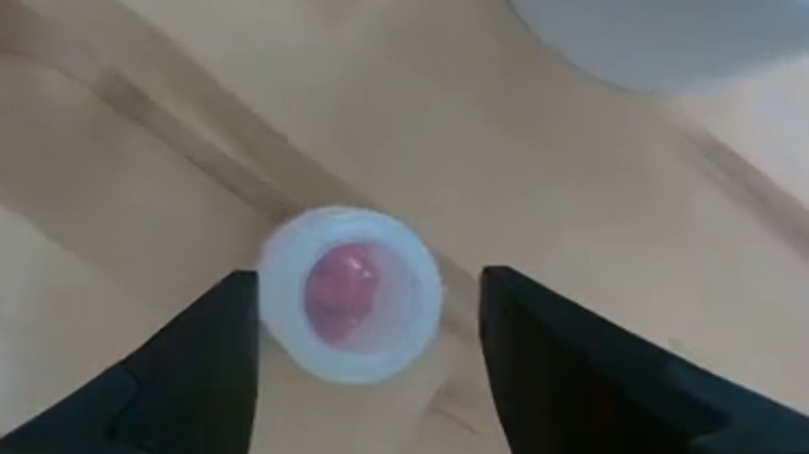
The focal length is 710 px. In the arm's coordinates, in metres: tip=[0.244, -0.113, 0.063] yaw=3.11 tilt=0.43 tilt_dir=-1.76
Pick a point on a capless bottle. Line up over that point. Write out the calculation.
Capless bottle: at (349, 295)
Going straight down, the gripper lands at: (363, 289)
Error right in the image ≈ -0.002 m
Error up in the image ≈ -0.001 m
Image right, in the arm's axes = (cos(yaw), sin(yaw)) = (cos(3.11), sin(3.11)) = (-1.000, 0.032)
Image up, in the arm's axes = (-sin(yaw), cos(yaw)) = (-0.032, -1.000)
Move = error right × image right + error up × image up = -0.002 × (-1.000, 0.032) + (-0.001) × (-0.032, -1.000) = (0.002, 0.001) m
Goal = tip + move = (0.244, -0.113) + (0.002, 0.001) = (0.246, -0.112) m
Length of the move = √(0.002² + 0.001²) = 0.002 m
Already lined up (within 0.02 m)? 0.002 < 0.02, so yes
